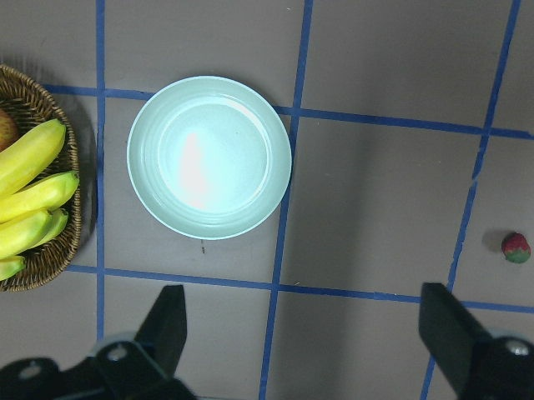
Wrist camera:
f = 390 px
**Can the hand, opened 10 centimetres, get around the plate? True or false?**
false

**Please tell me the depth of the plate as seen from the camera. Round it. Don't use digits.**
forty-eight centimetres

